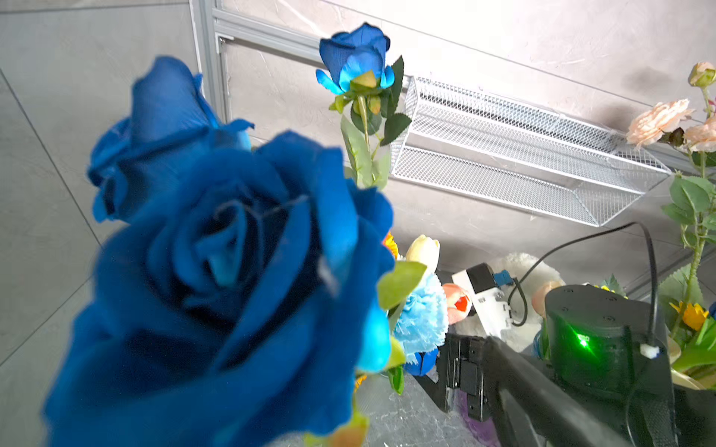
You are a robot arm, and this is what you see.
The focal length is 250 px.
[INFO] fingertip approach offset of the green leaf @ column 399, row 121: 17.5 centimeters.
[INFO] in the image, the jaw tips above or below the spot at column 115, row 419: Above.
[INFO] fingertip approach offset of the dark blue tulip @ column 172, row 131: 3.1 centimeters.
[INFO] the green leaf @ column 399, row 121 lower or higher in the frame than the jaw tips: Higher.
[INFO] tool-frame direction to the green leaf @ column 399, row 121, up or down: Up.
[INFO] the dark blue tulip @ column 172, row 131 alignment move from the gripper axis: Left 6.7 centimeters and up 7.2 centimeters.
